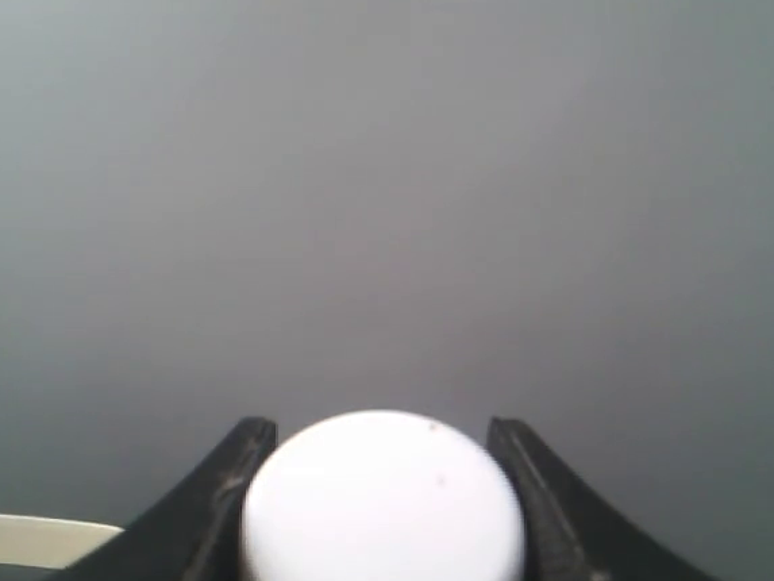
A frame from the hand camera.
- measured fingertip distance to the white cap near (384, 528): 0.04 m
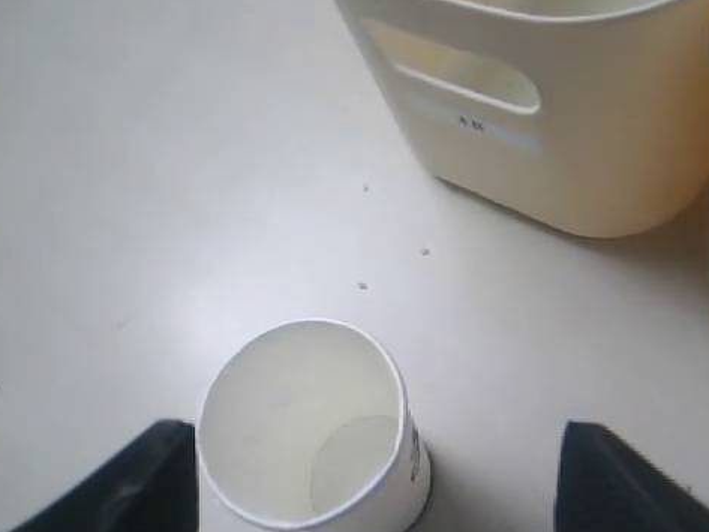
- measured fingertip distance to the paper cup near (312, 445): 0.21 m
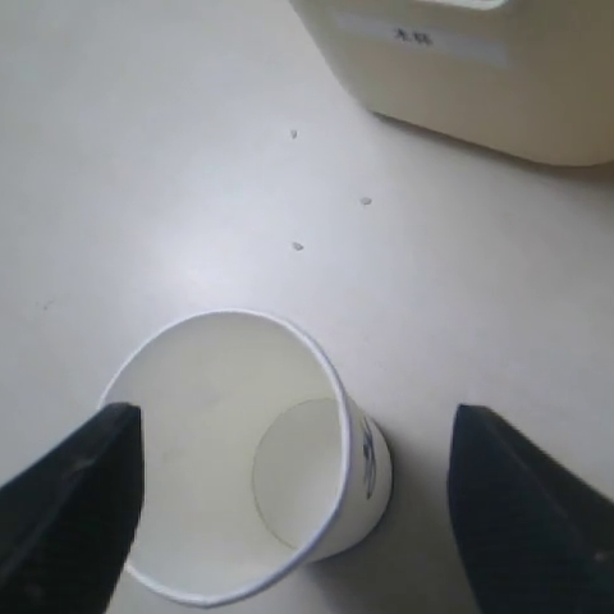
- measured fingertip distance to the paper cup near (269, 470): 0.13 m
